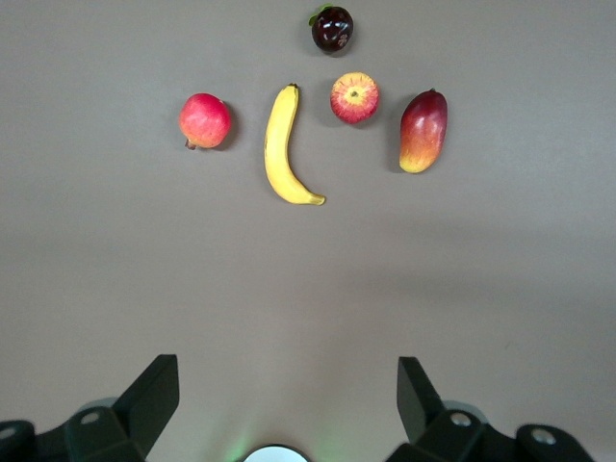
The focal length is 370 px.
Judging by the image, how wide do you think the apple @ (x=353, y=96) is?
7.1 cm.

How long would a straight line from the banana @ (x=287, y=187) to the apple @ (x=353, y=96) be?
16.8 cm.

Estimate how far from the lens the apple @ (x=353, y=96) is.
53.1 cm.

